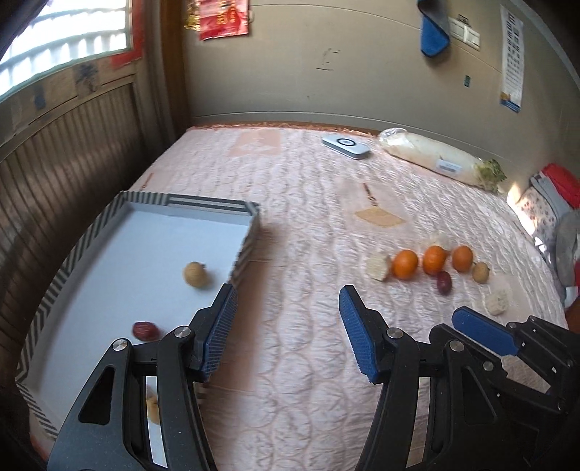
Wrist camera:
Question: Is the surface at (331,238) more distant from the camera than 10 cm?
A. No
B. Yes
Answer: B

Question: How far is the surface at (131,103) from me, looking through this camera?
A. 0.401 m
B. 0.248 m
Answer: A

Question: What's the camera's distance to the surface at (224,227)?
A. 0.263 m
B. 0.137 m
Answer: A

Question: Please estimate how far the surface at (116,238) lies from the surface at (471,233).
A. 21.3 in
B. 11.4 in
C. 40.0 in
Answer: A

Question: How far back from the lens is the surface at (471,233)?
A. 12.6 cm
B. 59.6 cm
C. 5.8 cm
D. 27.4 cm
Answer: D

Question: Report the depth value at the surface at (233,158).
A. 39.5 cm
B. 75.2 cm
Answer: A

